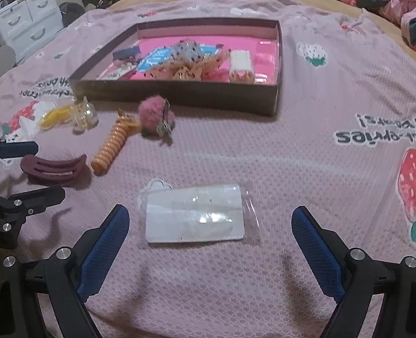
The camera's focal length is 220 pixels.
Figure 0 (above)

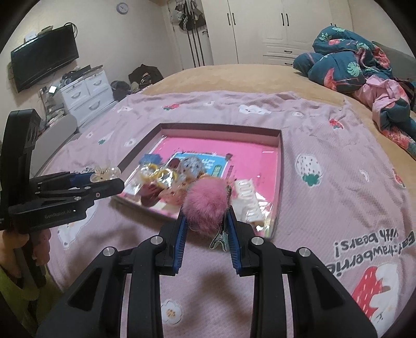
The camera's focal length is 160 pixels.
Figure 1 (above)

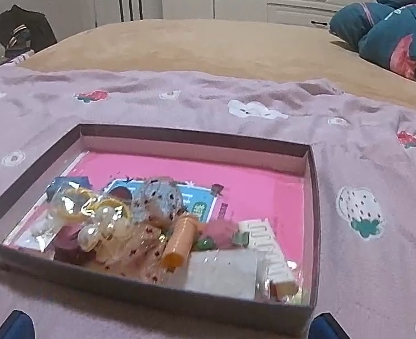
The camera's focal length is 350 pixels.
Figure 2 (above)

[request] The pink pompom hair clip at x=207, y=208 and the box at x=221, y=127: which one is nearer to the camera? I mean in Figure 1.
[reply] pink pompom hair clip
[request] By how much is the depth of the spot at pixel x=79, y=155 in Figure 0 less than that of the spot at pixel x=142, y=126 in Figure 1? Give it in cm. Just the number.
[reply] 25
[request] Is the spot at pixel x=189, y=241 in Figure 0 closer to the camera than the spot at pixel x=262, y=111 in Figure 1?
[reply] Yes
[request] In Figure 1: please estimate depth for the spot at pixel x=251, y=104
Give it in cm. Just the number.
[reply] 46
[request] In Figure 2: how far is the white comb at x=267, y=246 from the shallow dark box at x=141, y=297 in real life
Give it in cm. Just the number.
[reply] 10
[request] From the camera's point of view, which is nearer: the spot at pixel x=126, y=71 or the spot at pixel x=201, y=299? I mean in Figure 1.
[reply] spot at pixel x=201, y=299
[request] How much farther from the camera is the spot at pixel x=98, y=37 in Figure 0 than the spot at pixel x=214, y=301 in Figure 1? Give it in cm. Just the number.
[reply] 30
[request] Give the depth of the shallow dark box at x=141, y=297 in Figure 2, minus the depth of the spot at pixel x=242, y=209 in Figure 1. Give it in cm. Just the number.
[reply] 5
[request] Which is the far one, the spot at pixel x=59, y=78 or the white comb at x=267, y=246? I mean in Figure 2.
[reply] spot at pixel x=59, y=78
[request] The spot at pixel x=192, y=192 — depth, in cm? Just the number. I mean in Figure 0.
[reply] 16
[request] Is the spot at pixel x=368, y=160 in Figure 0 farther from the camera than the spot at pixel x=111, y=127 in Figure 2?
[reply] No
